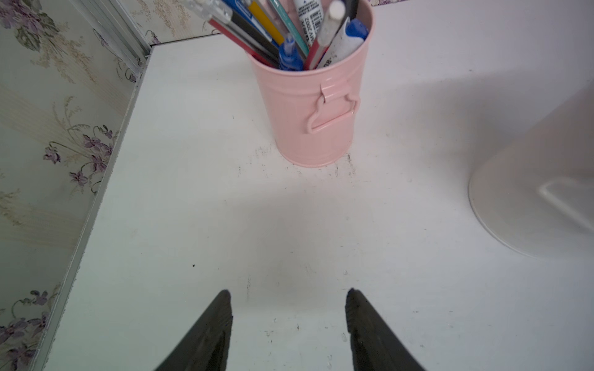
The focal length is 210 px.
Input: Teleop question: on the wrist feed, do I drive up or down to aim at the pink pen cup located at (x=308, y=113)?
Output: Up
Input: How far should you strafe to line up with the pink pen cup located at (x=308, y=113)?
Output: 0.011 metres right
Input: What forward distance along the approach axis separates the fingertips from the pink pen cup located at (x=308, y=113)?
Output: 0.097 metres
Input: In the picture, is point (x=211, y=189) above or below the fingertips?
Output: Above
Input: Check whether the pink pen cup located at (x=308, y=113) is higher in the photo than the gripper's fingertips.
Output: Yes
